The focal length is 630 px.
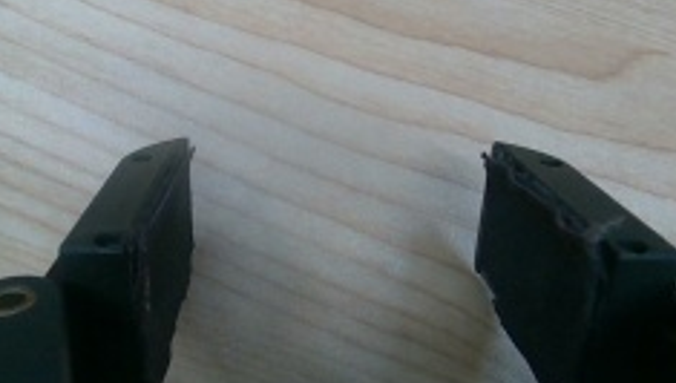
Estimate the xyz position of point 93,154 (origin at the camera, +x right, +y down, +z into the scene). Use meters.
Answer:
(-0.047, -0.007, 0.115)

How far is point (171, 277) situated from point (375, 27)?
0.078 m

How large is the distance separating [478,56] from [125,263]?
96 millimetres

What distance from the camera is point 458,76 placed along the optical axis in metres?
0.134

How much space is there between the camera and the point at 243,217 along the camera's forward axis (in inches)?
4.49

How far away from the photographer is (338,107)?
0.415ft

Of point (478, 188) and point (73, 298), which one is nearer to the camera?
point (73, 298)

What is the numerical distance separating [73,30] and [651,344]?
11.6 centimetres

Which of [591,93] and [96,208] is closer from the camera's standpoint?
[96,208]

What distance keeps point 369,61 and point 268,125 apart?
0.027m

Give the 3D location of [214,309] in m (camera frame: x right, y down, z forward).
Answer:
(-0.021, 0.020, 0.106)

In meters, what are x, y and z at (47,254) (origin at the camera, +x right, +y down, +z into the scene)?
(-0.051, 0.011, 0.106)

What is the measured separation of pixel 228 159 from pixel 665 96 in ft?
0.308

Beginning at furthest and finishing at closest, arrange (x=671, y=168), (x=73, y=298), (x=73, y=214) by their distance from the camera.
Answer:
1. (x=671, y=168)
2. (x=73, y=214)
3. (x=73, y=298)

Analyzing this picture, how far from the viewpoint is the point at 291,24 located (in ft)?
0.439

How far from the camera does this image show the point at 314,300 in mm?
110

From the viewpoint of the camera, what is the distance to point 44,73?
120 millimetres

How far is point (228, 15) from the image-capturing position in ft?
0.435

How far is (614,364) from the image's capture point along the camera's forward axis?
7.5 centimetres

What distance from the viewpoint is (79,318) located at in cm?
6.8

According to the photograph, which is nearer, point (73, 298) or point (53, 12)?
point (73, 298)

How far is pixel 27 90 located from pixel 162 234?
0.062 metres

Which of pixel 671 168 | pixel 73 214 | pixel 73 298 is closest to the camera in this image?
pixel 73 298
